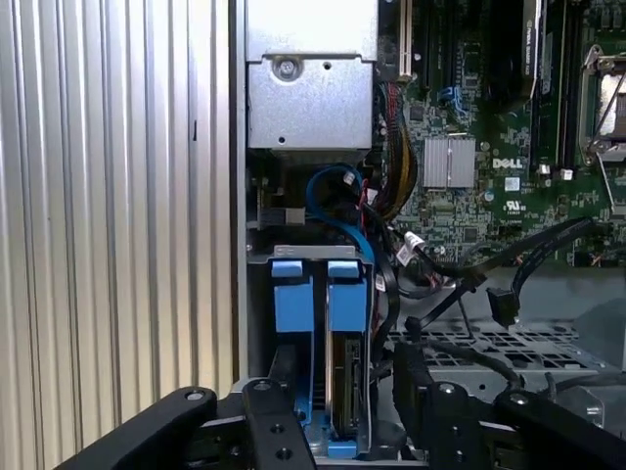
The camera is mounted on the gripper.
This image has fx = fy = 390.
Comparing the disk near <345, 391> with the spot at <13, 333>, the nearer to the camera is the disk near <345, 391>.
In camera coordinates, the spot at <501, 161> has a depth of 339 mm.
The spot at <423, 230> has a depth from the camera of 346 mm.
The depth of the spot at <148, 195> exceeds that of the spot at <260, 439> by 276 mm.
Measured point to point, the disk near <345, 391> and the spot at <423, 230> are 175 mm apart.
